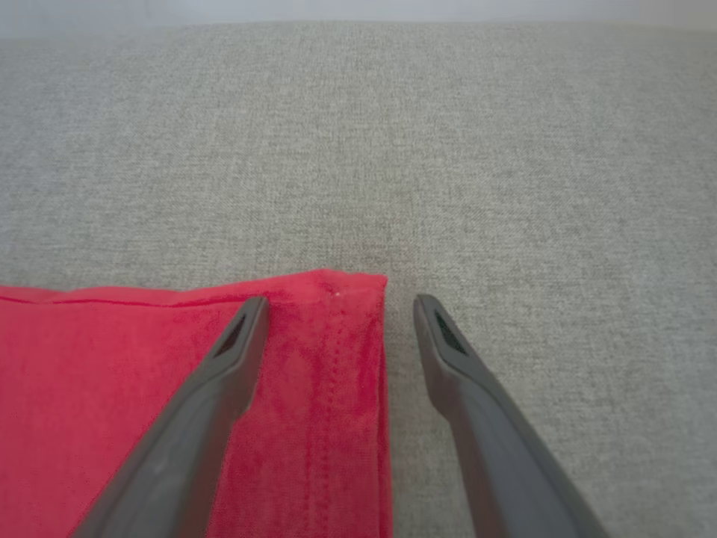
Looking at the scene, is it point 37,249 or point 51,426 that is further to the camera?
point 37,249

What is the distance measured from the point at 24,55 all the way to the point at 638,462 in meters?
0.319

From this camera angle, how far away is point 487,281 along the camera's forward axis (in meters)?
0.118

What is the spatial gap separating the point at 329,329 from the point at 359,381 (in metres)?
0.017

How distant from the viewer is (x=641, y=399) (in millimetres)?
101

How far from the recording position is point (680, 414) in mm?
99

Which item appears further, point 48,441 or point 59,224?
point 59,224

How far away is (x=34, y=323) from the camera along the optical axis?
0.358 feet

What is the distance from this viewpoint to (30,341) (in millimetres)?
106

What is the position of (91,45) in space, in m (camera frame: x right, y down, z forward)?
(-0.142, -0.119, 0.195)

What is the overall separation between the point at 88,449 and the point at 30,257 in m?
0.072

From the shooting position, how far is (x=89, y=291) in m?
0.115

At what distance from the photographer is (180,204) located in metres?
0.133

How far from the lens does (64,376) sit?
10.1cm

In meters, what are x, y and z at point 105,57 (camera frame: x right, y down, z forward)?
(-0.127, -0.107, 0.185)

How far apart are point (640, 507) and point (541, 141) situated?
0.129 meters

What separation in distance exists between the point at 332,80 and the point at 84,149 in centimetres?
10.9

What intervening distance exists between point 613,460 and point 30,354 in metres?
0.170

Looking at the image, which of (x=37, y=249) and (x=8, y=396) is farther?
(x=37, y=249)

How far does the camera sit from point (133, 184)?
0.138 meters

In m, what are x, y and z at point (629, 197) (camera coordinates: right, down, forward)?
(0.100, -0.026, 0.136)
